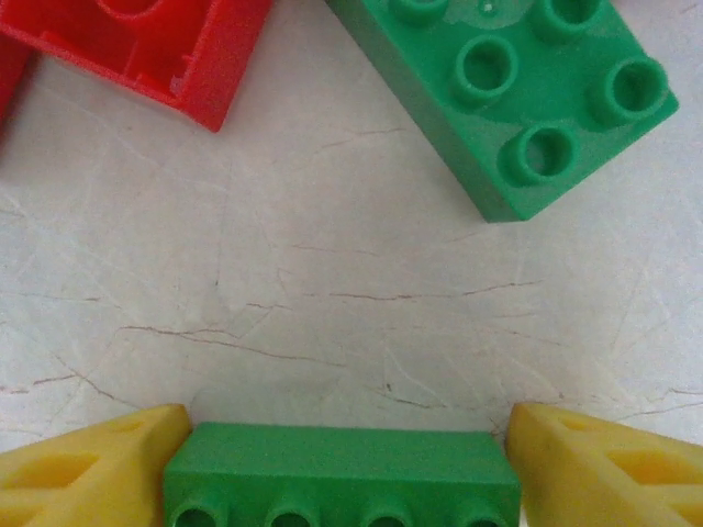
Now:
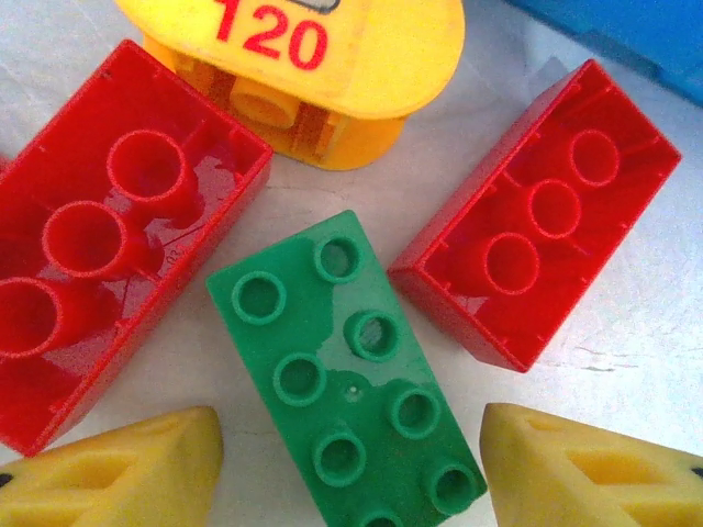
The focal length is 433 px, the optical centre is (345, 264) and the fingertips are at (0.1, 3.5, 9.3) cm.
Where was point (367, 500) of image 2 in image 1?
[525, 119]
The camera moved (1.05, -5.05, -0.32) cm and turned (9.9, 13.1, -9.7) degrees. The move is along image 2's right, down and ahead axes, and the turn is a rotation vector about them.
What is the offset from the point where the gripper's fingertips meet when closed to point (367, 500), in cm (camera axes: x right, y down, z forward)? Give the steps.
In image 1: (525, 119)
Lens distortion: small
Corrected for the turn = (525, 119) rotated by (-9.9, -13.1, 9.7) degrees = (427, 226)
Disparity in y = 226 - 500 = -274 px
Pixels from centre = 226 - 264 = -38 px
Depth = (focal length * move down - pixels from centre * move ahead) / disparity = (433 * (-5.05) - (-38) * (-0.32)) / (-274) = (-2186.65 - 12.16) / (-274) = -2198.81 / (-274) = 8.0 cm
Right of the camera = (x - centre x) * depth / focal length = (367 - 345) * 8.0 / 433 = 0.4 cm
Down from the camera = (y - centre y) * depth / focal length = (500 - 264) * 8.0 / 433 = 4.4 cm
From the fingertips = (right, down, depth) - fingertips = (0.4, 4.4, 8.0) - (0.1, 3.5, 9.3) = (0.3, 0.9, -1.3) cm
If I closed now, would that point be between the fingertips? yes
